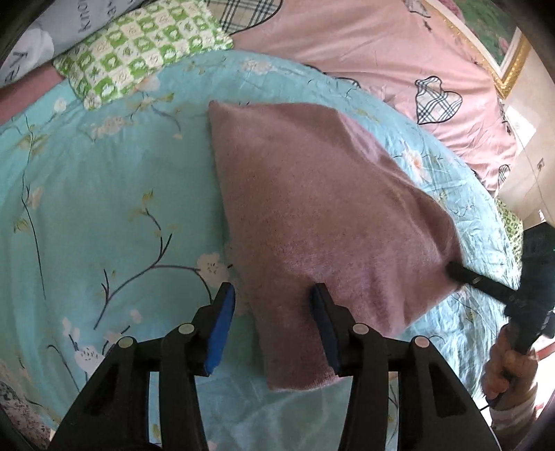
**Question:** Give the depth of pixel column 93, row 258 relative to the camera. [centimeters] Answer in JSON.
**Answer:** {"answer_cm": 13}

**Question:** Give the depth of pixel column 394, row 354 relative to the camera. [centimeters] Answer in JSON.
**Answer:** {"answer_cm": 7}

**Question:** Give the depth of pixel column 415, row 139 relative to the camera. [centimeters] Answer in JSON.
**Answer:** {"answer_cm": 42}

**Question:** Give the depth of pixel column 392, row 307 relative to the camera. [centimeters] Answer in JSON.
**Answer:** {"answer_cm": 14}

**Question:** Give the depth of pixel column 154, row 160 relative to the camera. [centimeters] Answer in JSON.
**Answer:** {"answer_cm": 20}

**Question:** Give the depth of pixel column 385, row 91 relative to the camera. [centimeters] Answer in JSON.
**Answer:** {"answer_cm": 43}

